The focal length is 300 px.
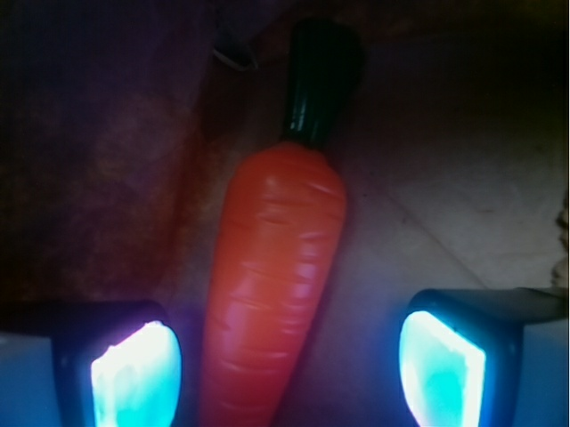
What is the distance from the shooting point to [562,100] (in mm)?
75
